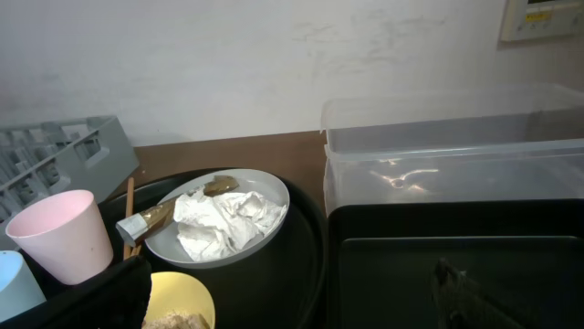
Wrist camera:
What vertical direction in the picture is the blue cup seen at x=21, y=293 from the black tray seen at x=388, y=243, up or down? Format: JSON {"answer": "down"}
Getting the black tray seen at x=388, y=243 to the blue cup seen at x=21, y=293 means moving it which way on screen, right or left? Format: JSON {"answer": "left"}
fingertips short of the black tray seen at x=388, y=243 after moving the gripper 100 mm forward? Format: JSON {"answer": true}
